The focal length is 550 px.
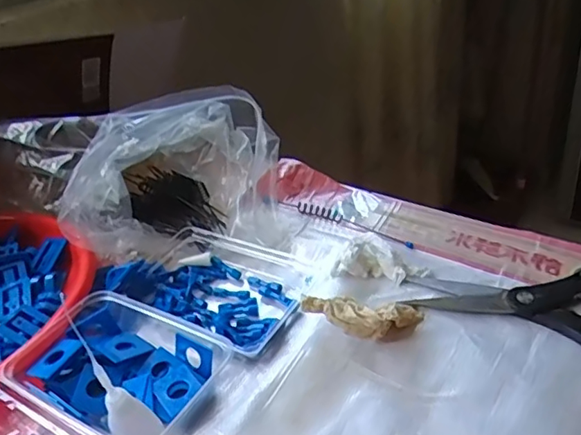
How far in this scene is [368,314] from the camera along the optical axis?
1.447ft

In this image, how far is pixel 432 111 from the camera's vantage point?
5.137 feet

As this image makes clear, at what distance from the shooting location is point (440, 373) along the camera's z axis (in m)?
0.429

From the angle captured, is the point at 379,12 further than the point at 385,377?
Yes

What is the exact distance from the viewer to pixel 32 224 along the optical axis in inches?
24.86

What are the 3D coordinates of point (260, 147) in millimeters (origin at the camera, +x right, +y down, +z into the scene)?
(-35, -84, 654)

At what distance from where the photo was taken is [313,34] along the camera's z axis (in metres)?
1.377

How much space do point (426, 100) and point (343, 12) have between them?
36.3 centimetres

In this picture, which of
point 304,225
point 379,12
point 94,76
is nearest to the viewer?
point 304,225

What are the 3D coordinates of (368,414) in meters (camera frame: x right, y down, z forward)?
(0.058, 0.146, 0.408)

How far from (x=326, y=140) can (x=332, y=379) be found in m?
1.151

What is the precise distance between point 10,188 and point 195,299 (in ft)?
1.030

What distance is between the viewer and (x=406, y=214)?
620 mm

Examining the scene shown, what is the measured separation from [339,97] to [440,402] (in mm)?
1149

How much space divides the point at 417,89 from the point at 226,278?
1114 mm

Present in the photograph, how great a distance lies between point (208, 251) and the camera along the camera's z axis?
1.874ft

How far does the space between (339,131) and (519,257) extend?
102.4cm

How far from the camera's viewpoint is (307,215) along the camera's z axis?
2.105ft

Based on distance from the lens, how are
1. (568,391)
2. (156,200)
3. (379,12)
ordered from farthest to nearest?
(379,12)
(156,200)
(568,391)

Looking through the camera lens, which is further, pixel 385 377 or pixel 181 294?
pixel 181 294

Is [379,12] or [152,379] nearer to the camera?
[152,379]

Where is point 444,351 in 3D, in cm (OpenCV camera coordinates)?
(12.5, 10.9, 44.8)

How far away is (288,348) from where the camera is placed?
0.473 m
